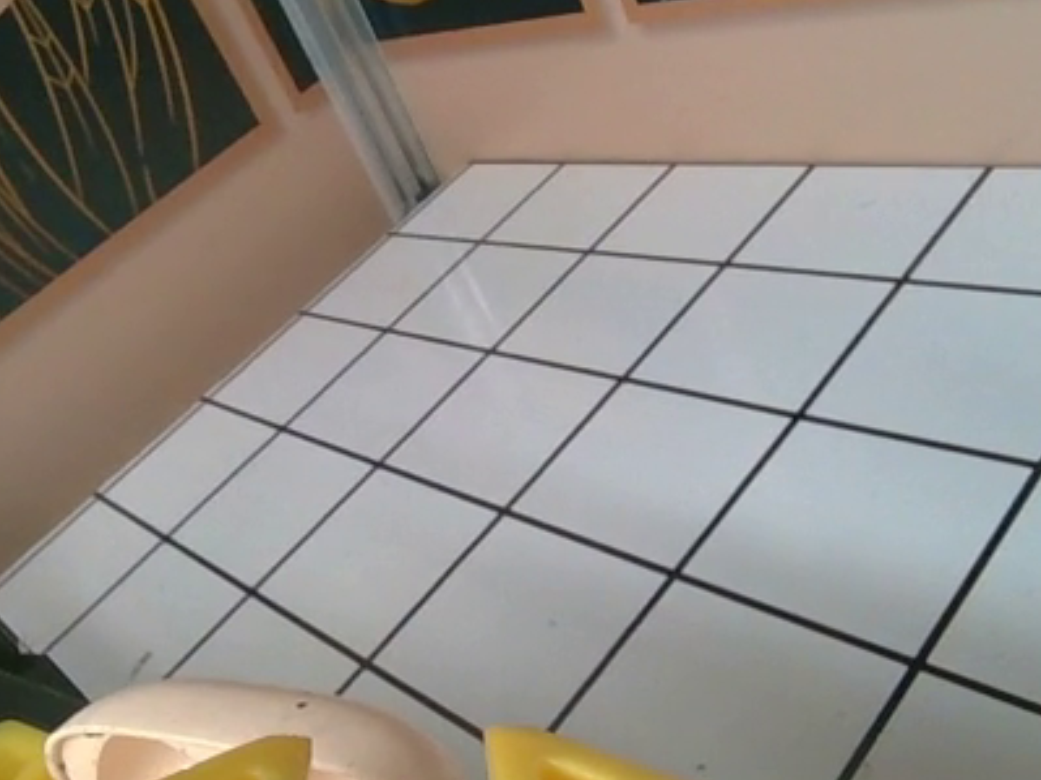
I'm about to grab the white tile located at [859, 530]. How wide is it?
9.2 centimetres.

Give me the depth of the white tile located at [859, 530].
39.9 centimetres.

